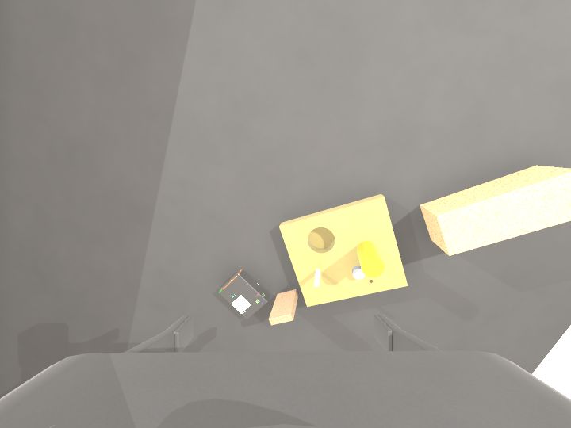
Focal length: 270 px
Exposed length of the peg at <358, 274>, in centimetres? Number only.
0.8
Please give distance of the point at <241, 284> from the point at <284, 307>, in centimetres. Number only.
7.0
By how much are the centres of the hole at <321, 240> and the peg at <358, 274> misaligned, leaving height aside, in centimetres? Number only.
6.2
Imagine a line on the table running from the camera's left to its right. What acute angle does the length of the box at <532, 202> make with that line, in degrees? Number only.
23
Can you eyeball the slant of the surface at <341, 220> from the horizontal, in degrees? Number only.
0
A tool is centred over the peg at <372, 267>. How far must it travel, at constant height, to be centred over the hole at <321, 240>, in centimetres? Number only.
5.7
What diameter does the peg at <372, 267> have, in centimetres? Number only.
2.4
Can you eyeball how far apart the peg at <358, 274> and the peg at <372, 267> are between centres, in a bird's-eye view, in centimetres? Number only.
3.0
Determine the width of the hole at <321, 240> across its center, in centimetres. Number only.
3.5
